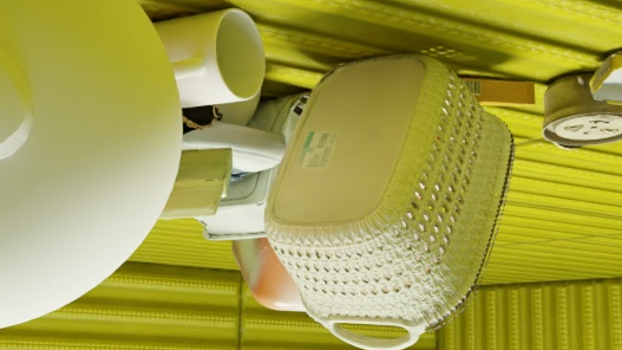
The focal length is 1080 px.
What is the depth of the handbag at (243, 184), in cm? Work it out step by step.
Opposite edges: (253, 100), (207, 239)
Real span ≈ 15.9 cm
Span in the image = √((253 − 207)² + (239 − 100)²) = 146 px
Depth = focal length × real span / span in the image = 1080 × 15.9 / 146 = 117.6 cm
